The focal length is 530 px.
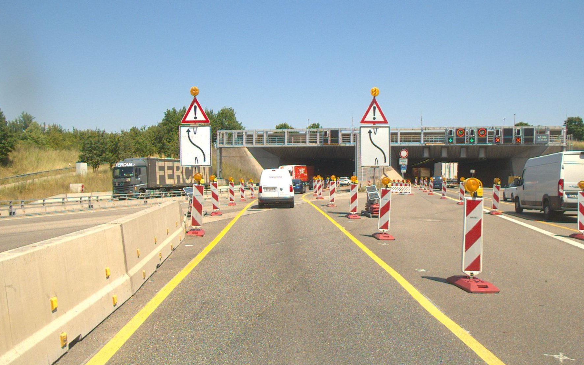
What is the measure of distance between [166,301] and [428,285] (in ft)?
12.3

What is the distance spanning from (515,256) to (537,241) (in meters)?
2.93

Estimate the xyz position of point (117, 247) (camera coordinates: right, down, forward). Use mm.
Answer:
(-2111, 744, 6417)

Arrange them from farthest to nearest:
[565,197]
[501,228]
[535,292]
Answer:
[565,197] → [501,228] → [535,292]

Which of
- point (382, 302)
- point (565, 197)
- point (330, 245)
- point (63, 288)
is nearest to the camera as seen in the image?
point (63, 288)

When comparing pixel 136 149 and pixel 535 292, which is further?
pixel 136 149

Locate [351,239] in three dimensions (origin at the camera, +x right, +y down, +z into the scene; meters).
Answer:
(1.53, 1.37, 13.53)

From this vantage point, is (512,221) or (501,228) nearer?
(501,228)

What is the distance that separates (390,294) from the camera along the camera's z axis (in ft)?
24.0

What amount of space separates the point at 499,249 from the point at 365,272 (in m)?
4.62

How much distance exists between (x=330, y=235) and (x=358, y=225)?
129 inches

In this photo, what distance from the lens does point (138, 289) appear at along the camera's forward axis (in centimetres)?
694

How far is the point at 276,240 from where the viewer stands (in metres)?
13.1

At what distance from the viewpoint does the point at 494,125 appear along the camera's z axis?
78751mm

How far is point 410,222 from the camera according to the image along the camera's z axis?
18.6 m

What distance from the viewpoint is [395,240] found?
1356cm

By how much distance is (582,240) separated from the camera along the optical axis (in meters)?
14.0

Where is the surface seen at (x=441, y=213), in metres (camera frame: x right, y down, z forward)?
(6.61, 1.30, 23.43)

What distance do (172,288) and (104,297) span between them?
6.01 feet

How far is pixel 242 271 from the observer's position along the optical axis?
348 inches

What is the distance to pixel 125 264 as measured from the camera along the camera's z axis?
6637 mm

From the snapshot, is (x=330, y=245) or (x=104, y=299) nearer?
(x=104, y=299)

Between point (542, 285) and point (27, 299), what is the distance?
7.08 m
